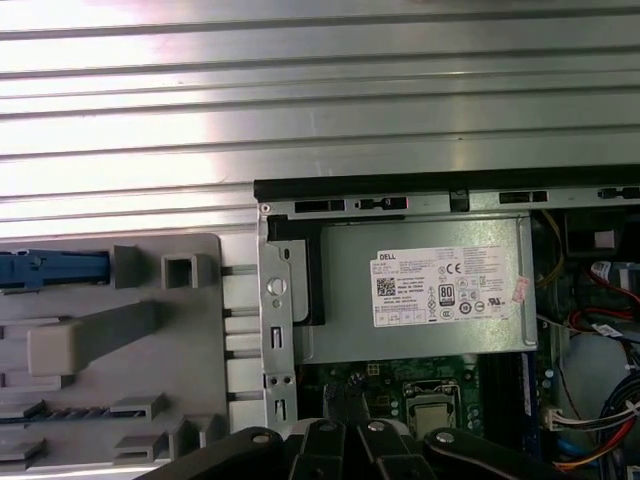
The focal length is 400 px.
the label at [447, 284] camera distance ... 22.2 centimetres
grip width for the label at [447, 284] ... 4.1 centimetres
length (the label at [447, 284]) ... 7.6 centimetres
